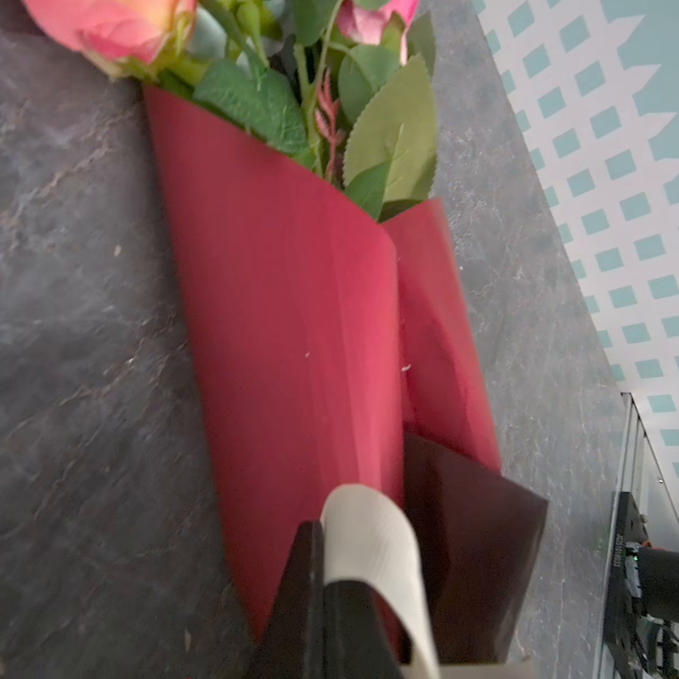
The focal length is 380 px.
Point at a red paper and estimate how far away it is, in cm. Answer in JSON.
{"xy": [300, 291], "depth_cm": 13.0}
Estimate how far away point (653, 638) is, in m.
0.40
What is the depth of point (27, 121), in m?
0.14
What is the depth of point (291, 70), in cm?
17.4
